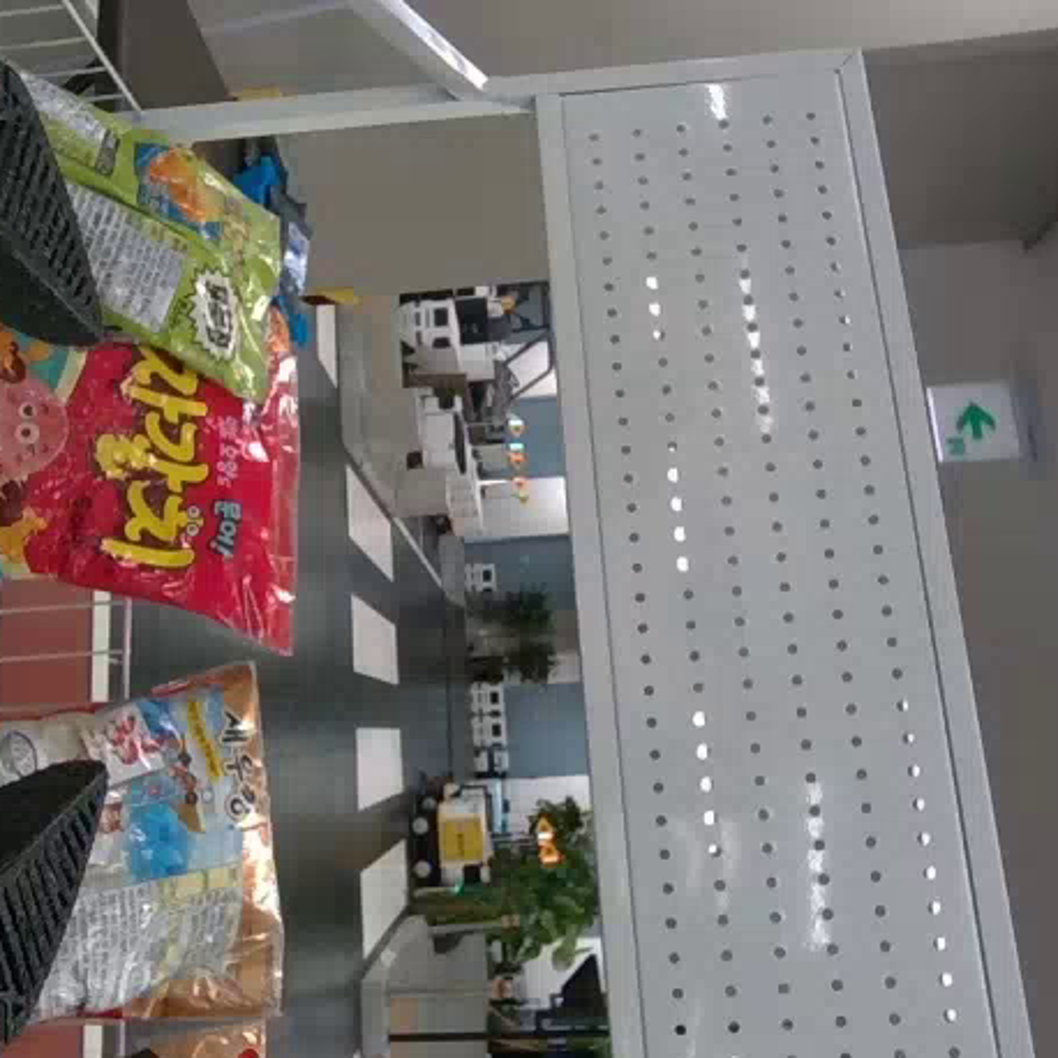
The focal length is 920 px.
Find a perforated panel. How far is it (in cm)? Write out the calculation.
Location: (770, 578)
Opposite edges: (580, 628), (951, 577)
Size in pixels = √((951 - 580)² + (628 - 577)²) = 374 px
True size ≈ 18.9 cm
Depth = focal length × true size / size in pixels = 920 × 18.9 / 374 = 46.5 cm
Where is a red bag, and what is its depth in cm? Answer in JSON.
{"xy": [56, 451], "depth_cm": 41.8}
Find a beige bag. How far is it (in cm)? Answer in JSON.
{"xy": [179, 811], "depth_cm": 42.1}
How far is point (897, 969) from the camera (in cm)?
42.2
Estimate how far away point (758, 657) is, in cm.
46.1
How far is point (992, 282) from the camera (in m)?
2.378
